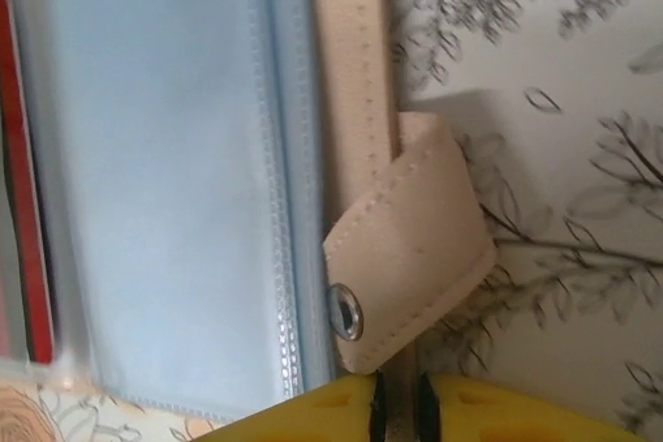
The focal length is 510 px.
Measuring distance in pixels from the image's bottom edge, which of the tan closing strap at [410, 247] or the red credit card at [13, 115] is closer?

the tan closing strap

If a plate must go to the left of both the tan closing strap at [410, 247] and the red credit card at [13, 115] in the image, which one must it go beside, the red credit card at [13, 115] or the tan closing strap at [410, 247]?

the red credit card

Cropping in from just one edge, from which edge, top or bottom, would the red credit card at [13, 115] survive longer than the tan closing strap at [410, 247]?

bottom

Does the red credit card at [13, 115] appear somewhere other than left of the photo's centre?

no

